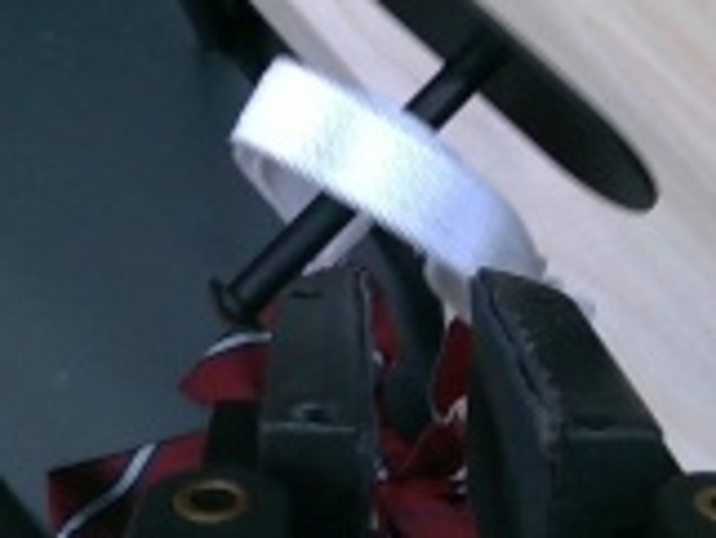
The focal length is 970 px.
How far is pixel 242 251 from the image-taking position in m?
0.292

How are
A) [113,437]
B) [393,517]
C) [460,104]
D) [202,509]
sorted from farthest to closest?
[113,437] > [393,517] > [460,104] > [202,509]

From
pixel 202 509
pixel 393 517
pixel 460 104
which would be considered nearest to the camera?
pixel 202 509

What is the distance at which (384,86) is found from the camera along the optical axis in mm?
303

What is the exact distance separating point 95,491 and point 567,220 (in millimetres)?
160

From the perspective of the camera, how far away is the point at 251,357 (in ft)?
0.887

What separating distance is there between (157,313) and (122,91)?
7.1 centimetres

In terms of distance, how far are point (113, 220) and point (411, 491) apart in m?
0.126

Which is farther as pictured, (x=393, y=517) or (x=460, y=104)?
(x=393, y=517)

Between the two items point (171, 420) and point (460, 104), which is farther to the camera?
point (171, 420)

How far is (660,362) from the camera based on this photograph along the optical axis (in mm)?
288

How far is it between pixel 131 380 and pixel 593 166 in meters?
0.204

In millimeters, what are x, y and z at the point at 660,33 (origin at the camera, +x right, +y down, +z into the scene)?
(94, -74, 306)

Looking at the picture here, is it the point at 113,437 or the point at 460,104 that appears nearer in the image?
the point at 460,104

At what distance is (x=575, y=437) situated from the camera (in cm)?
7.0

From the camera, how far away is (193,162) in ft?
0.974

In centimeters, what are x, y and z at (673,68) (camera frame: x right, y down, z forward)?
(9.8, -6.2, 30.4)

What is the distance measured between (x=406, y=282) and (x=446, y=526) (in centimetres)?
8.0

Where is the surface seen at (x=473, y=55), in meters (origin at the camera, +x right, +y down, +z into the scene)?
(0.013, -0.024, 0.109)

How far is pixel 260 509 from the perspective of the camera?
0.066m

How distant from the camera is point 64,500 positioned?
0.270 meters

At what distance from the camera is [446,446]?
243 mm

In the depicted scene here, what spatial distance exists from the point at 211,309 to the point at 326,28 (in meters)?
0.096
